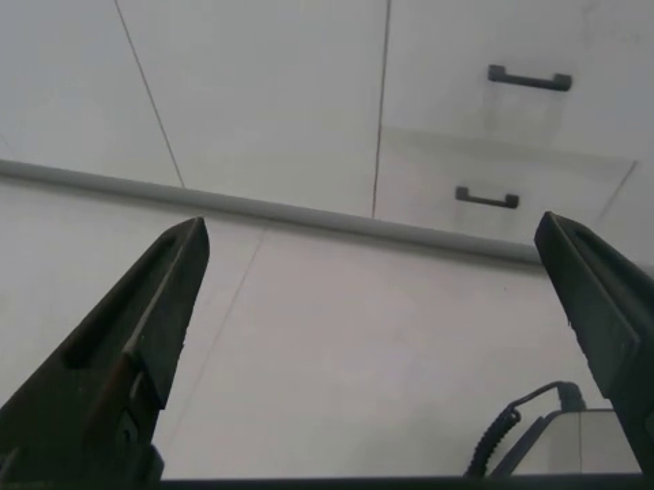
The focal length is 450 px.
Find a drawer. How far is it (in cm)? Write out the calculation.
Location: (566, 184)
Opposite edges: (378, 175), (606, 205)
Size in pixels = √((606 - 378)² + (205 - 175)²) = 230 px
Real size ≈ 36.2 cm
Depth = focal length × real size / size in pixels = 450 × 36.2 / 230 = 70.8 cm
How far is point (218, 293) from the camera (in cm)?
81.5
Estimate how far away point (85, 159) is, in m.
0.890
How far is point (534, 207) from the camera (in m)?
0.723
